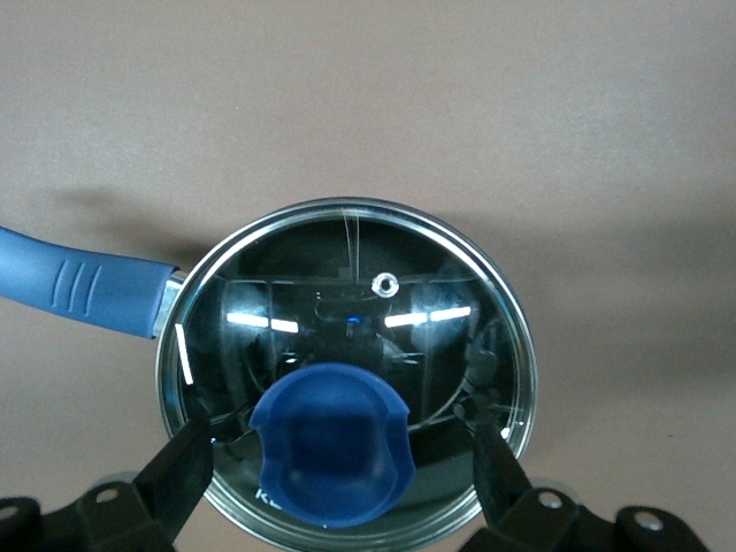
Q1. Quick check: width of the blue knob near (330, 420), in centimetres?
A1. 5.3 cm

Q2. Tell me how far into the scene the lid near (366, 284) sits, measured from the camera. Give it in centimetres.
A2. 20.4 cm

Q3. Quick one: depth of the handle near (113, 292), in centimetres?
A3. 20.1 cm

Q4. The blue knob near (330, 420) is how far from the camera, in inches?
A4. 6.4 in

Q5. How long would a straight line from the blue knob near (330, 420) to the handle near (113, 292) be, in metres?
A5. 0.118 m

